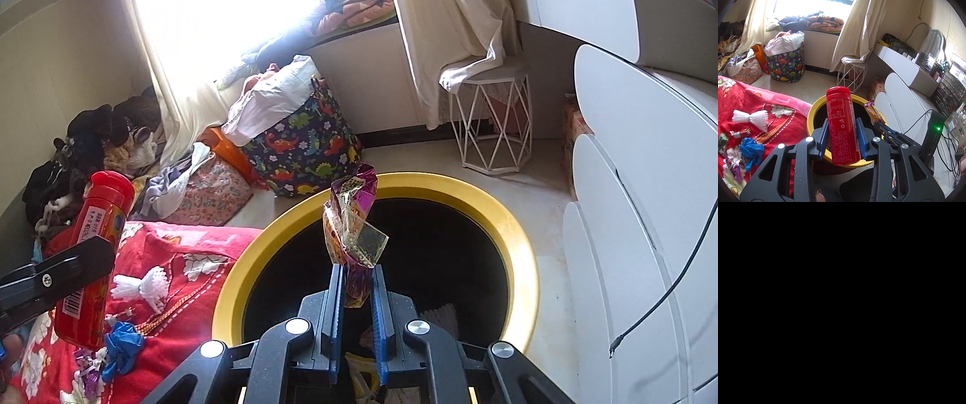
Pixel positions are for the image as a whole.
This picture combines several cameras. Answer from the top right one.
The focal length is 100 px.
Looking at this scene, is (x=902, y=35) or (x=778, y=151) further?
(x=902, y=35)

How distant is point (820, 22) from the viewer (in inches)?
37.48

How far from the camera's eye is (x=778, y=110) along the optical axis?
0.247m

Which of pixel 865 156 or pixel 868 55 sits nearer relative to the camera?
pixel 865 156

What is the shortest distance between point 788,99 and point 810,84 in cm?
93.7

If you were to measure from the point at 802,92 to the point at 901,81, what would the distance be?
1.011m

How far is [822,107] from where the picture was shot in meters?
0.319

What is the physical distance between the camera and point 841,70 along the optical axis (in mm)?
1286

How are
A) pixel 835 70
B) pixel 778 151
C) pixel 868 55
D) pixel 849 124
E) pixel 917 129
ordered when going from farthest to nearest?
pixel 835 70 > pixel 868 55 > pixel 917 129 > pixel 849 124 > pixel 778 151

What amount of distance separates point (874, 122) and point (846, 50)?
108.8cm

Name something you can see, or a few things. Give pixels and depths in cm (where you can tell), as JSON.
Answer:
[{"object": "red canister", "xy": [842, 124], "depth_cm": 9.8}, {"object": "blue glove", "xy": [751, 149]}, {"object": "wire stool", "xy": [853, 74]}, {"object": "yellow-rimmed trash bin", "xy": [812, 112], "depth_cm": 26.9}, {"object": "white tassel", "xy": [751, 117]}, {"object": "dinosaur-print basket", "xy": [786, 67], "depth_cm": 90.9}]

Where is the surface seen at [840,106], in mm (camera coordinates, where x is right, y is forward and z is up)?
(-2, 105, -8)

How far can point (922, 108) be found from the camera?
0.338 metres

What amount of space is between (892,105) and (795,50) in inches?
41.75

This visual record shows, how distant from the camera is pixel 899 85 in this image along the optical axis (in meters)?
0.542

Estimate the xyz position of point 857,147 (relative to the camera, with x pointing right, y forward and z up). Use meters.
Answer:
(0.017, 0.091, -0.051)

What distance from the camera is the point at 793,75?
1054mm

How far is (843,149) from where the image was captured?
86 mm
